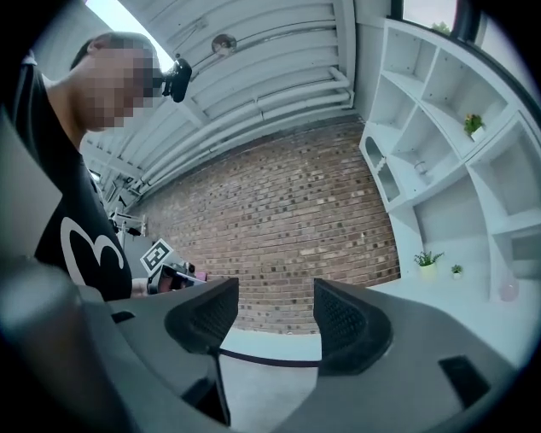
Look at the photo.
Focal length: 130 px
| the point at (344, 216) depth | 1.023 metres |
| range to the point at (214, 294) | 0.065 metres |
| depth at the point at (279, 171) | 1.327 metres |
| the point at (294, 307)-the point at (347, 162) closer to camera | The point at (294, 307) |
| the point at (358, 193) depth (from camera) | 1.022 metres |
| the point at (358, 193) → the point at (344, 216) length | 0.263 metres |
